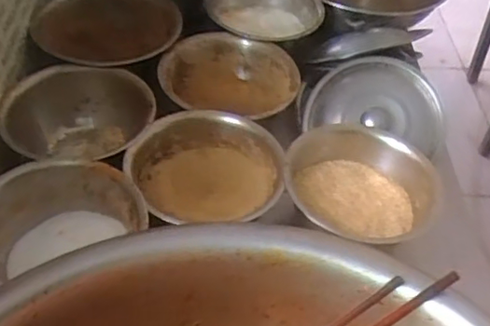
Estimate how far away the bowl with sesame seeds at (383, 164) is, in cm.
69.3
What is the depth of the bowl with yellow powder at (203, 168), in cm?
69.1
